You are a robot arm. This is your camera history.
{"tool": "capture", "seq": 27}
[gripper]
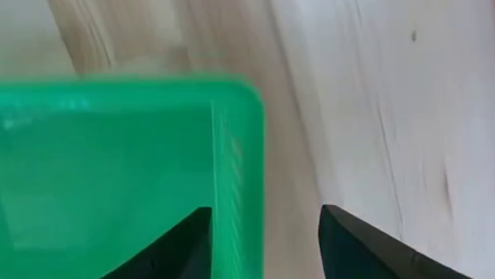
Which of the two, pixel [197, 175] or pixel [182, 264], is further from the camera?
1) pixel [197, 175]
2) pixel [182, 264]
1) pixel [197, 175]
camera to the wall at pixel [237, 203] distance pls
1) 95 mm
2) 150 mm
2) 150 mm
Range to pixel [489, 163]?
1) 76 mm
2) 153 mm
2) 153 mm
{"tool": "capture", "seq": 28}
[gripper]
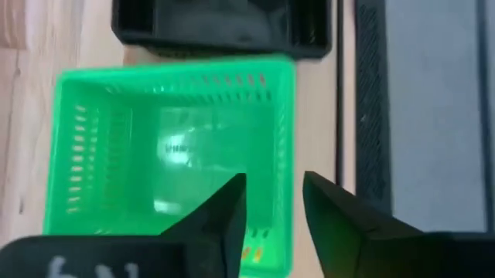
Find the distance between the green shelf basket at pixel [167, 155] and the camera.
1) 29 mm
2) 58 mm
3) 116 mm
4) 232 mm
4) 232 mm
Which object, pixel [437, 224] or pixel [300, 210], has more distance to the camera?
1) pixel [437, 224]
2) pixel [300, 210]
1) pixel [437, 224]
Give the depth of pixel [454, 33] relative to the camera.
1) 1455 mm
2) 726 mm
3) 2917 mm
1) 1455 mm
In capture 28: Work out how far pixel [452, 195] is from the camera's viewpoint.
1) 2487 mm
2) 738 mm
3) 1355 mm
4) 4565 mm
3) 1355 mm
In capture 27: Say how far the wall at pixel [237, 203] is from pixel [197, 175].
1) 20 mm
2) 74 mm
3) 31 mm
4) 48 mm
1) 20 mm
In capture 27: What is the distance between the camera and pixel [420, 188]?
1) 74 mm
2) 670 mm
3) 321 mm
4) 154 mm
4) 154 mm
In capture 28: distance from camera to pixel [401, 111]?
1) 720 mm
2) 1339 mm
2) 1339 mm
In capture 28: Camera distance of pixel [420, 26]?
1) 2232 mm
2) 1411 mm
2) 1411 mm
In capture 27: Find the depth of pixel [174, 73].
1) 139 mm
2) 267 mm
1) 139 mm
